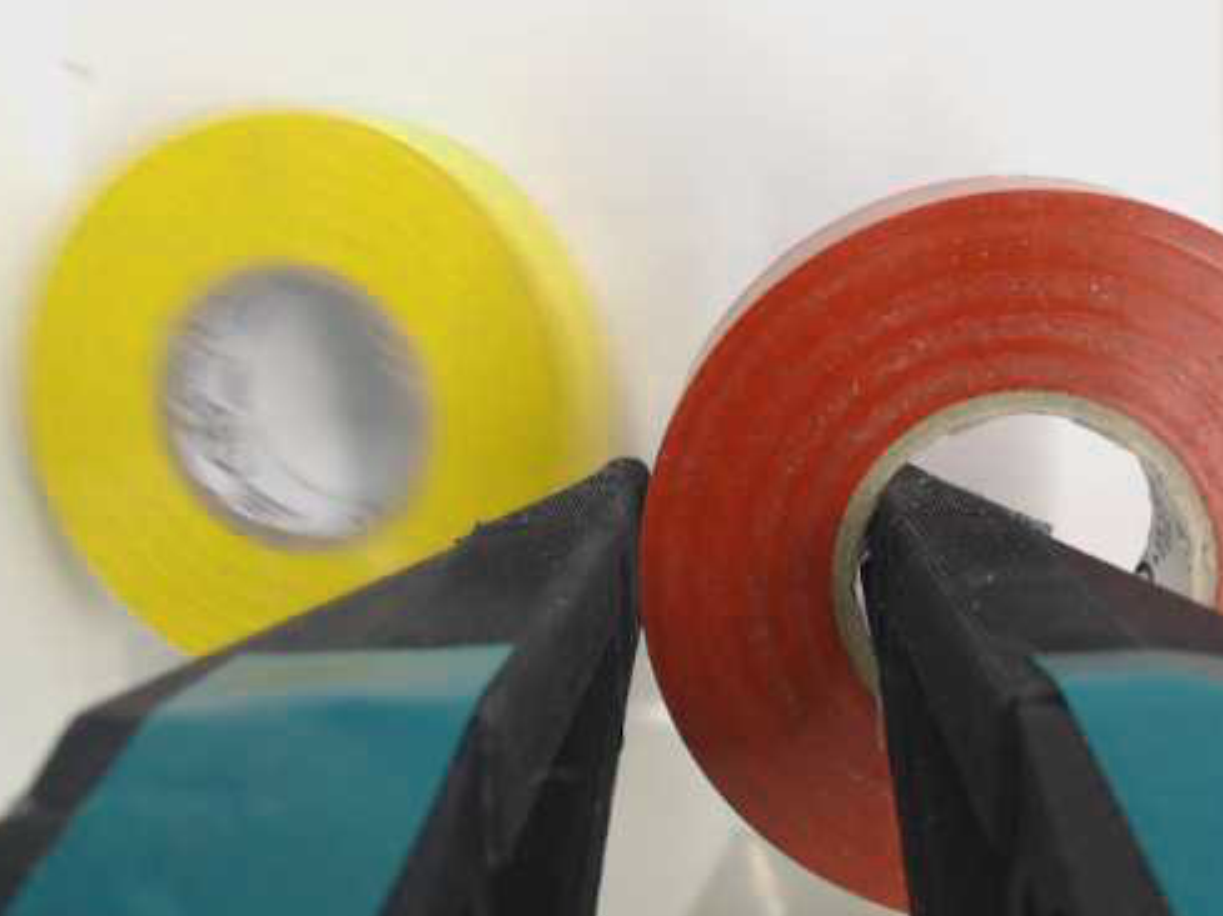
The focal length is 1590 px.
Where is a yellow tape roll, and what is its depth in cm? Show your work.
Location: (281, 366)
Endpoints: (40, 477), (544, 225)
Size in the image = √((544 − 40)² + (477 − 225)²) = 563 px
Actual size ≈ 7.4 cm
Depth = focal length × actual size / size in the image = 1590 × 7.4 / 563 = 20.9 cm
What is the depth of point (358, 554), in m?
0.202
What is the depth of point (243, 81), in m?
0.215
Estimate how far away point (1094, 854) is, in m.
0.077
